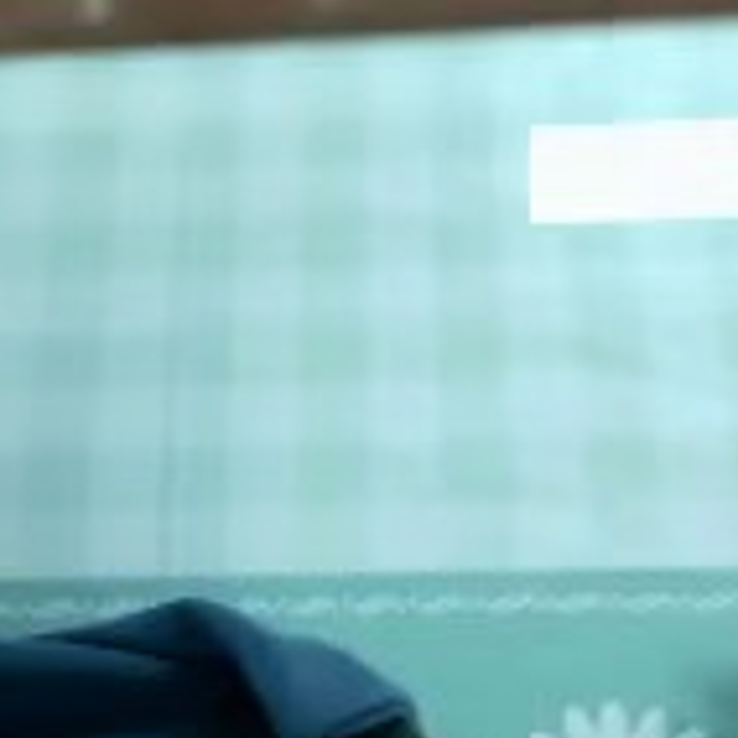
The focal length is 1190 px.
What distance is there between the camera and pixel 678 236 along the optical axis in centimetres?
72.6

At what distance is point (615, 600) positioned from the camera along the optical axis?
2.063 feet

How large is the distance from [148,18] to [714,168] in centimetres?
38.0

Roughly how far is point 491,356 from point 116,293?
0.229 meters

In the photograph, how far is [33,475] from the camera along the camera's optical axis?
2.199ft

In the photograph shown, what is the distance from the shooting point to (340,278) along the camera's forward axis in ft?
2.373

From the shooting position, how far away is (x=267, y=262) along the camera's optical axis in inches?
28.71

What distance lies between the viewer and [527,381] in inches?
27.06

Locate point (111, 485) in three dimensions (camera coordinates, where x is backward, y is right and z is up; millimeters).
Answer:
(-666, -146, -66)

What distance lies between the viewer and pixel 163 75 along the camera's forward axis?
793mm

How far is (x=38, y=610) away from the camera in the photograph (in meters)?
0.635

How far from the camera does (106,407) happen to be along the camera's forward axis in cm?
68.9

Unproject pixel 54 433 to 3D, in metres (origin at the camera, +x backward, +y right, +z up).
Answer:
(-0.682, -0.183, -0.037)

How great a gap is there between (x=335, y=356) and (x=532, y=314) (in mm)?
118

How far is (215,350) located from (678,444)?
26.8cm

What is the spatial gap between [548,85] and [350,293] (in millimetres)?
191

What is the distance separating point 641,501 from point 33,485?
1.113 feet

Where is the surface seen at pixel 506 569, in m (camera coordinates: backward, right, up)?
(-0.638, 0.074, -0.107)
